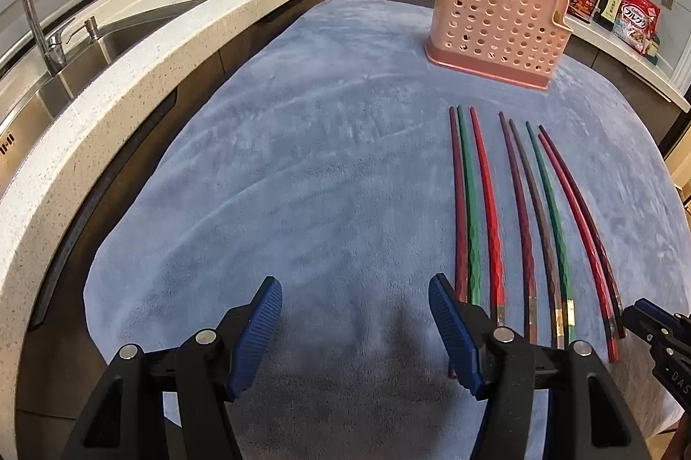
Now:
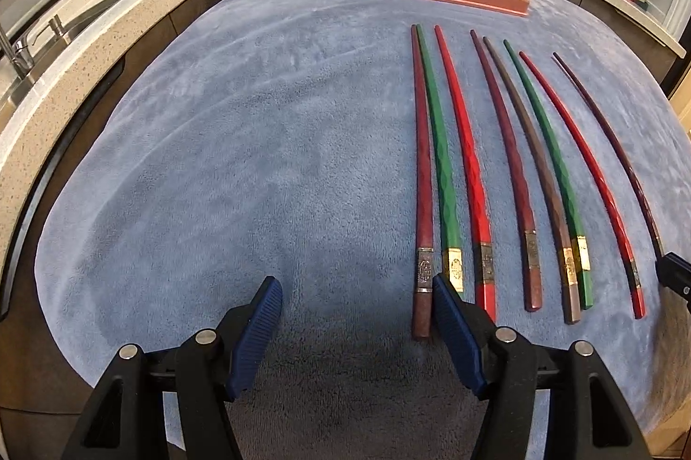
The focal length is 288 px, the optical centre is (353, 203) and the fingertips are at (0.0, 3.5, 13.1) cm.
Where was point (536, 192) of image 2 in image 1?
[539, 266]
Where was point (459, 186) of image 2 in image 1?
[484, 261]
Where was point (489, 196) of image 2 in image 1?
[505, 269]
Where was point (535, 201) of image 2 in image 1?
[538, 273]
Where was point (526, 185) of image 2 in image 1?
[533, 260]
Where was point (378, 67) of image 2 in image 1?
[426, 150]
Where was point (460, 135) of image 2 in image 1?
[487, 218]
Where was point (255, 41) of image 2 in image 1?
[315, 104]
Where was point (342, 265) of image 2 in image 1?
[399, 318]
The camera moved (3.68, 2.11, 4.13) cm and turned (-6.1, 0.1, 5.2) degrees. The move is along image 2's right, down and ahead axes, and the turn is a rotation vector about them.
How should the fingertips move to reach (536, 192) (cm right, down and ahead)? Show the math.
Same point in image 1: (539, 266)
Lens distortion: too large to triangulate
Depth by eye ≈ 13.9 cm
Right of the camera ≈ 10.3 cm
Down from the camera ≈ -0.6 cm
Offset = (right, down, depth) - fingertips = (10.3, -0.6, 13.9) - (0.0, 3.5, 13.1) = (10.3, -4.1, 0.8) cm
Between the fingers? no
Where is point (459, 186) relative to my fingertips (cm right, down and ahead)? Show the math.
Same point in image 1: (484, 261)
Lens distortion: too large to triangulate
Depth by eye ≈ 14.1 cm
Right of the camera ≈ 5.5 cm
Down from the camera ≈ -0.9 cm
Offset = (right, down, depth) - fingertips = (5.5, -0.9, 14.1) - (0.0, 3.5, 13.1) = (5.5, -4.4, 1.0) cm
Between the fingers? no
